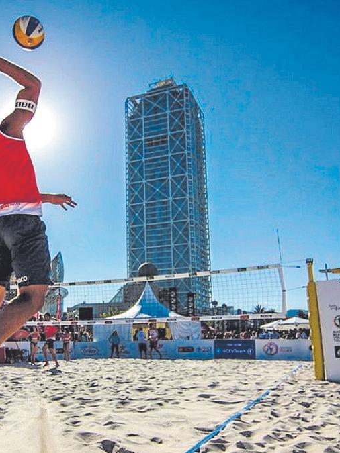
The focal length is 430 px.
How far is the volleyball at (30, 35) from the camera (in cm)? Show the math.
Endpoints: (29, 15), (29, 50)
Physical size ≈ 23.5 cm
Size in the image = 50 - 15 = 35 px
Distance = focal length × physical size / size in the image = 430 × 23.5 / 35 = 288.7 cm
